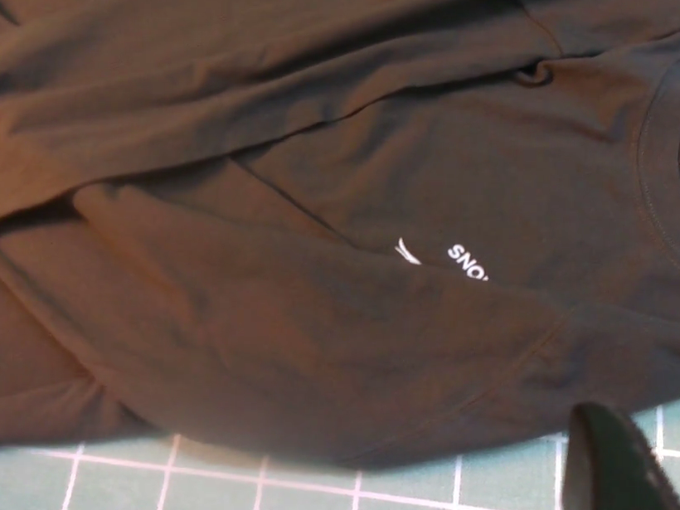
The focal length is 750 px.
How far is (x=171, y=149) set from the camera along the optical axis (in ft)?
1.524

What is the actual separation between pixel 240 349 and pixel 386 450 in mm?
95

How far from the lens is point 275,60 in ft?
1.568

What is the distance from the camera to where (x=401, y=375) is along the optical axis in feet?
1.277

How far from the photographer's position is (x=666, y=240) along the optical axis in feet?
1.314

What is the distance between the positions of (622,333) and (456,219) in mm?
109

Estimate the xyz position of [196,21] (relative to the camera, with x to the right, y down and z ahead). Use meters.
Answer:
(-0.094, -0.154, 0.506)

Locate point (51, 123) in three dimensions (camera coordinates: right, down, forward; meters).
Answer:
(-0.180, -0.082, 0.486)

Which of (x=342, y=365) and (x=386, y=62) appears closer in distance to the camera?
(x=342, y=365)

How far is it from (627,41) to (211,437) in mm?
335

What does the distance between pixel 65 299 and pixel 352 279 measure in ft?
0.528

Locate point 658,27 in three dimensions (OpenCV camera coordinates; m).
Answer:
(0.194, -0.139, 0.451)

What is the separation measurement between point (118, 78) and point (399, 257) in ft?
0.716

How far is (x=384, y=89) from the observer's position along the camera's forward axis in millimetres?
464

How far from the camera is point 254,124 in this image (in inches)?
18.35

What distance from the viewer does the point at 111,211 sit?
449 millimetres

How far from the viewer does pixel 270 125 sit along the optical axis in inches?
18.29

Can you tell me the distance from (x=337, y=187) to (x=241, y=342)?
0.106m

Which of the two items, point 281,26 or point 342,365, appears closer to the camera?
point 342,365

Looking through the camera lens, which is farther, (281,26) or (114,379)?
(281,26)

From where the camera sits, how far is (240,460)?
1.264ft
